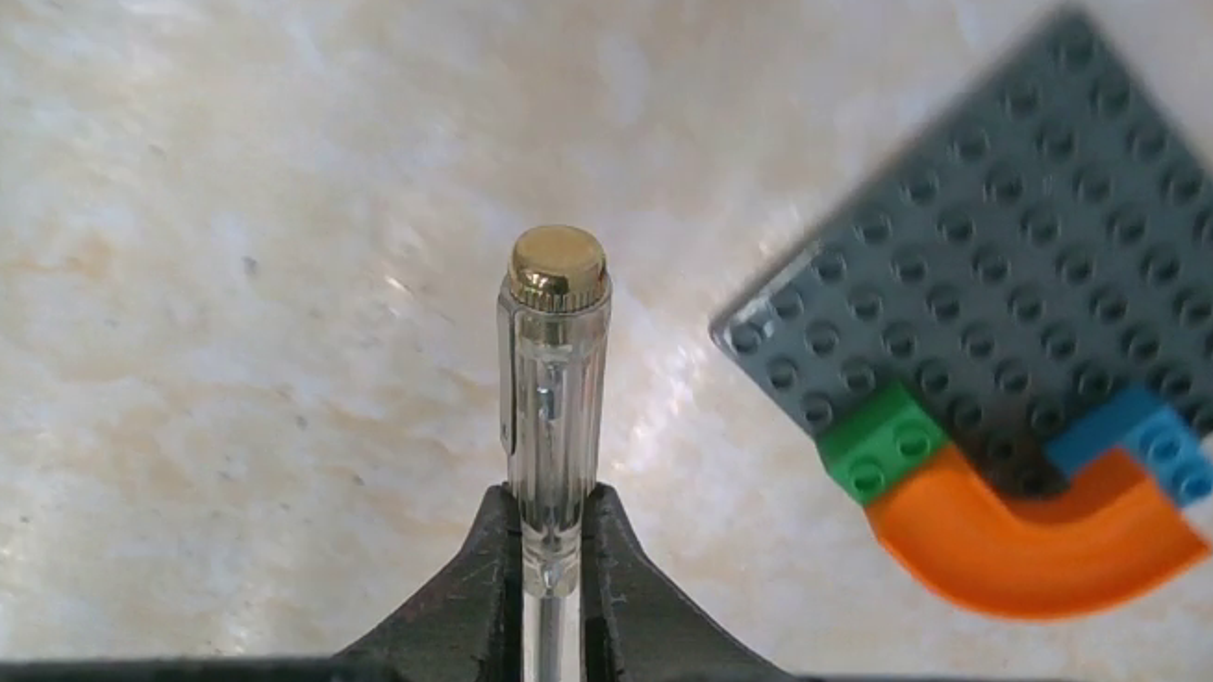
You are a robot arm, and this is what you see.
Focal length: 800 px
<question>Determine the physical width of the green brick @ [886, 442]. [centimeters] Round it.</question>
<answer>roughly 3 cm</answer>
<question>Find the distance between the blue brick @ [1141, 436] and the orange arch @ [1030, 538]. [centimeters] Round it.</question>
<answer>roughly 4 cm</answer>
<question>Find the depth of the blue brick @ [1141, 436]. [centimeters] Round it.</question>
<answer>roughly 22 cm</answer>
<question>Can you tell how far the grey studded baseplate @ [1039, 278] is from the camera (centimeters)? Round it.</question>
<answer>roughly 23 cm</answer>
